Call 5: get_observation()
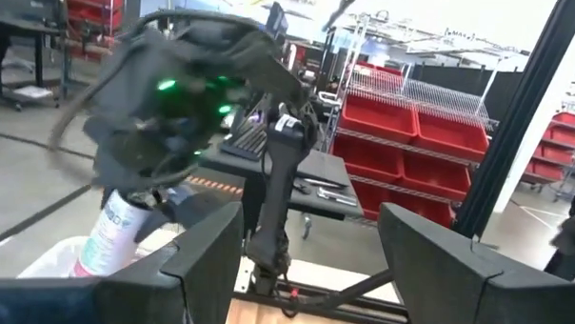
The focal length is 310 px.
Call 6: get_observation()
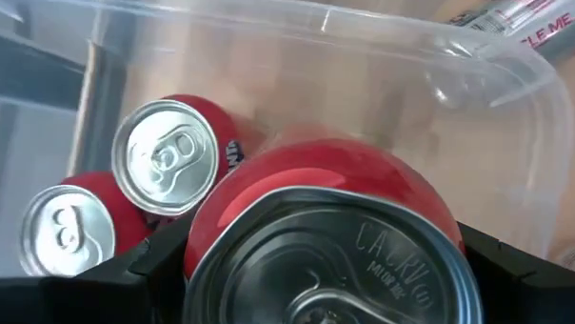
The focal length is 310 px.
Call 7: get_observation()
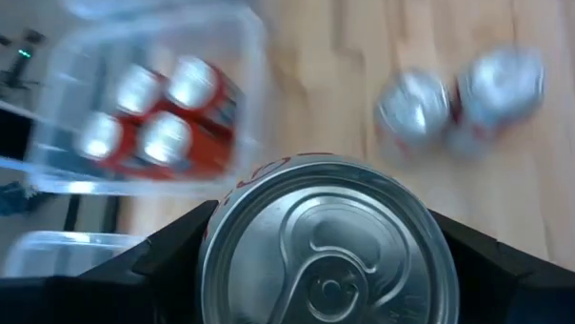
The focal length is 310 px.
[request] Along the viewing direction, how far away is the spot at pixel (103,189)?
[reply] 30 centimeters
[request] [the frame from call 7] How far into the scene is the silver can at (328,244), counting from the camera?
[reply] 9 centimeters
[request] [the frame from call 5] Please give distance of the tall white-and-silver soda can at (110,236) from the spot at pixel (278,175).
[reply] 29 centimeters
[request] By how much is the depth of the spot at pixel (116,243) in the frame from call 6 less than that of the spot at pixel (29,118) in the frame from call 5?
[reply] 348 centimeters
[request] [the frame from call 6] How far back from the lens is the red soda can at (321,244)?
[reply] 7 centimeters
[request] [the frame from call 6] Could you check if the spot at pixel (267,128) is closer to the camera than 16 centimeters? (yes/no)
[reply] No
